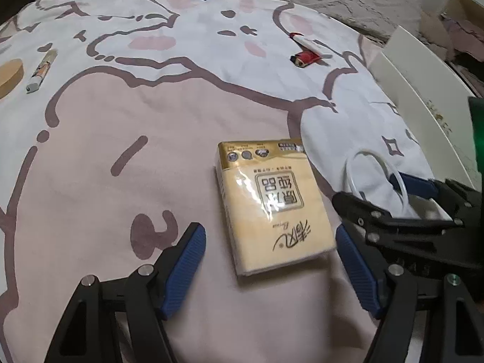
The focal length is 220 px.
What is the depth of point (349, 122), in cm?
20.8
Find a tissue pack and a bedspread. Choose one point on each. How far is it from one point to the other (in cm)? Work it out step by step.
Tissue pack: pixel (273, 206), depth: about 10.8 cm
Bedspread: pixel (93, 156), depth: about 10.8 cm
Difference in the image plane: about 11.9 cm
Depth difference = 10.8 - 10.8 = 0.0 cm
Straight-line distance = sqrt(difference in the image plane^2 + depth difference^2) = sqrt(11.9^2 + 0.0^2) = 11.9 cm
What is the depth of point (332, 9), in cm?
51.4
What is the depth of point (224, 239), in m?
0.113
